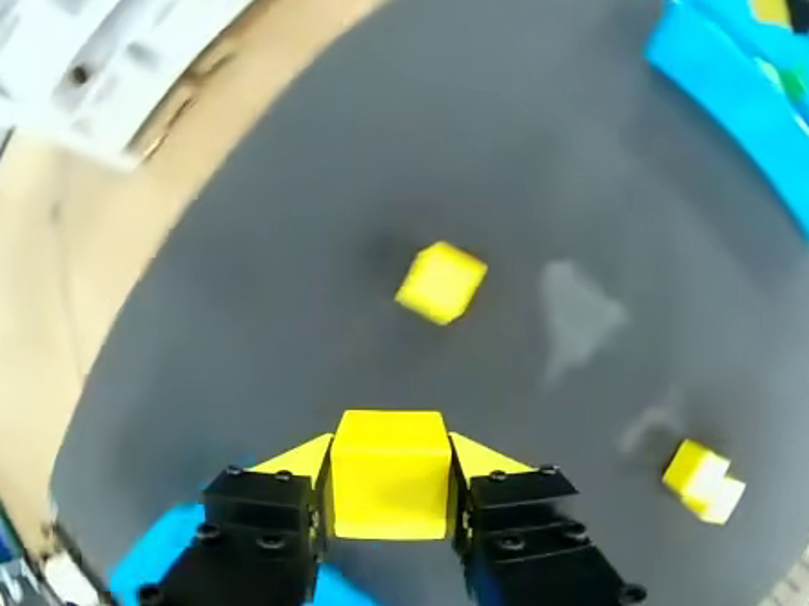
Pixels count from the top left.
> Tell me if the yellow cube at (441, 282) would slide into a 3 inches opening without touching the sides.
yes
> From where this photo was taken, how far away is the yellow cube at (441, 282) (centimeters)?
The yellow cube at (441, 282) sits about 19.4 centimeters away.
